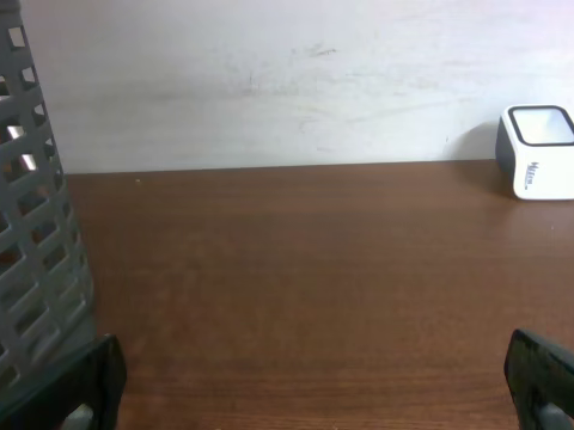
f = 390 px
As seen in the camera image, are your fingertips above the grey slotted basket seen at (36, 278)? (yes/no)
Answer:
No.
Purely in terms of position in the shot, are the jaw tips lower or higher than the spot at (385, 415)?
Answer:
Higher.
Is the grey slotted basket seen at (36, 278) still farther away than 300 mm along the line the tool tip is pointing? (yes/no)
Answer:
No.
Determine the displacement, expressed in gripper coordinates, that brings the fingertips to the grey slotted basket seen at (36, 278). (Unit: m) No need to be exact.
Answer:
Left 0.19 m, down 0.08 m and forward 0.14 m.
